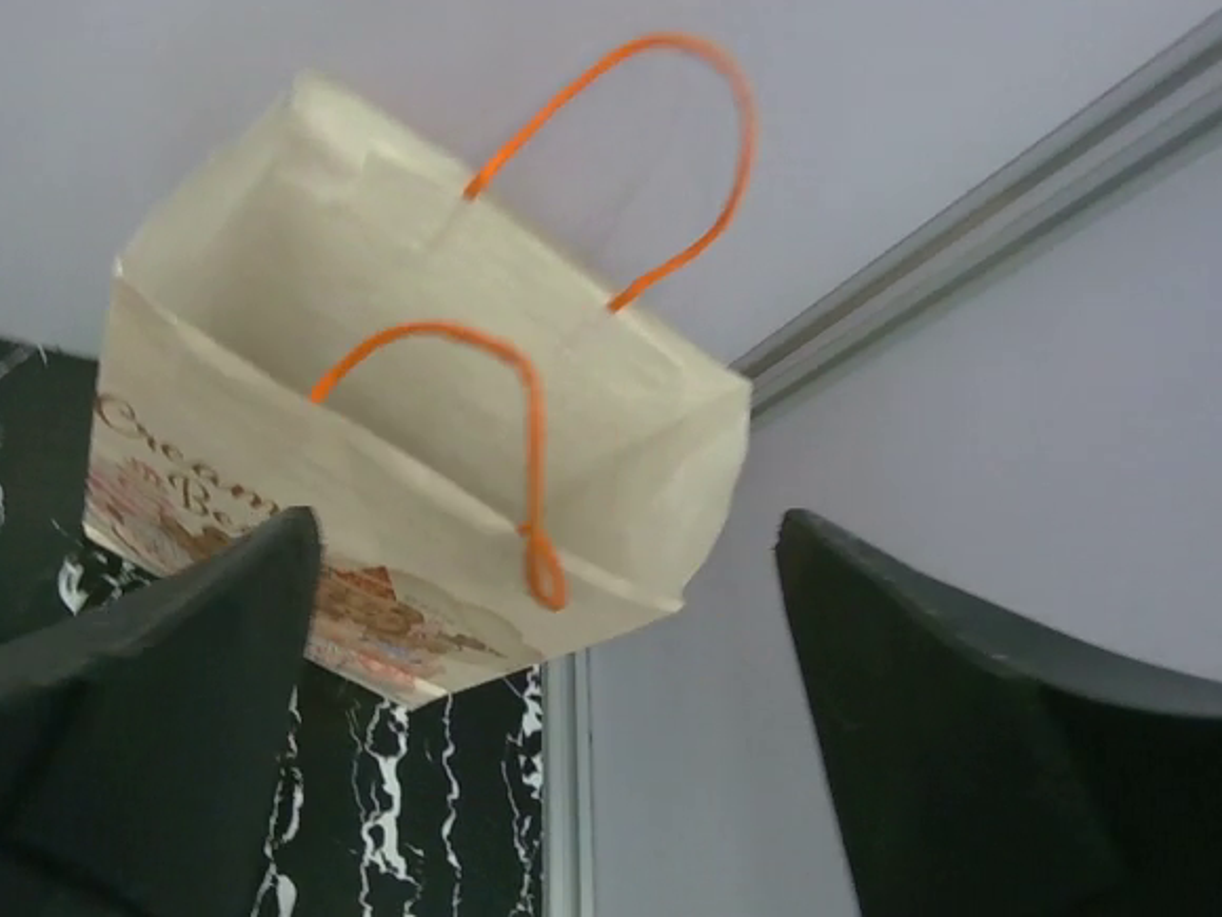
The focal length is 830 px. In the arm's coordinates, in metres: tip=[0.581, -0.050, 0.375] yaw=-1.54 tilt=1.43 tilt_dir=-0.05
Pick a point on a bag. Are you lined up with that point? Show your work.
Bag: at (403, 477)
Where the gripper would land if lowered straight down: (204, 775)
Gap right in the image ≈ 0.005 m
Gap up in the image ≈ 0.055 m
Image right, in the arm's axes = (cos(yaw), sin(yaw)) = (cos(-1.54), sin(-1.54)) = (0.031, -1.000)
Image up, in the arm's axes = (-sin(yaw), cos(yaw)) = (1.000, 0.031)
Move = gap right × image right + gap up × image up = 0.005 × (0.031, -1.000) + 0.055 × (1.000, 0.031) = (0.055, -0.003) m
Goal = tip + move = (0.581, -0.050) + (0.055, -0.003) = (0.636, -0.053) m
Distance to move = √(0.055² + (-0.003)²) = 0.055 m
Lined up (within 0.02 m)? 0.055 ≥ 0.02, so no
